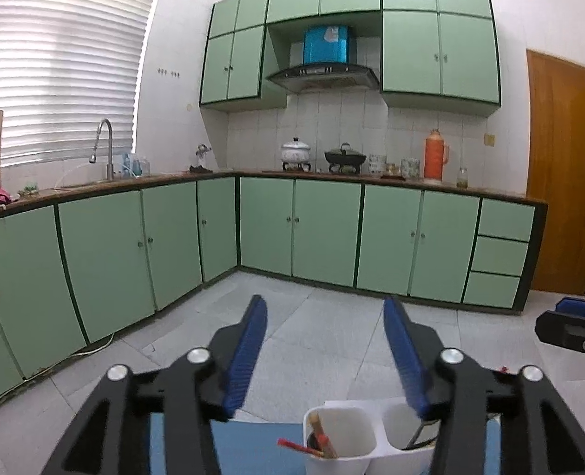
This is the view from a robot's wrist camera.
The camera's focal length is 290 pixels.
The white two-cup utensil holder @ column 343, row 470 lies at roughly 0.21 meters from the camera.
The white two-cup utensil holder @ column 343, row 470 and the surface at column 172, row 86 are 2.42 meters apart.
Between the surface at column 172, row 86 and the surface at column 363, row 322, the greater distance from the camera belongs to the surface at column 172, row 86.
From the camera's viewpoint, the farther of the surface at column 511, row 344 and the surface at column 481, row 163 is the surface at column 481, row 163.
The depth of the surface at column 421, row 143 is 1.92 meters.
Measured from the camera, the surface at column 153, row 28 is 1.52 meters away.
From the viewpoint of this photo, the surface at column 126, row 107 is 1.58 meters away.
